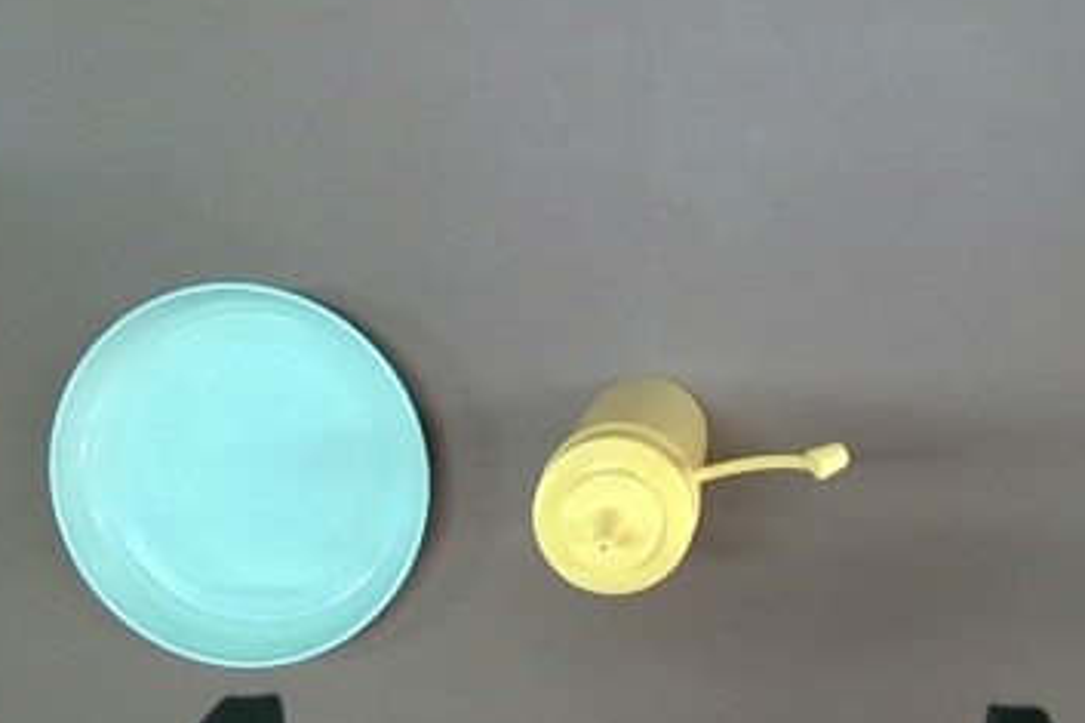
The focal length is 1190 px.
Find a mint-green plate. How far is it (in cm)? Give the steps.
Location: (241, 463)
Opposite edges: (239, 284), (239, 666)
Size in pixels = 666 − 284 = 382 px
Real size ≈ 19.8 cm
Depth = focal length × real size / size in pixels = 1190 × 19.8 / 382 = 61.7 cm
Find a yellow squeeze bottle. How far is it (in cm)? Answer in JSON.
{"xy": [616, 503], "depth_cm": 43.8}
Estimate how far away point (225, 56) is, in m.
0.610
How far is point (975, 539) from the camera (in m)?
0.606
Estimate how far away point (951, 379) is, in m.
0.601
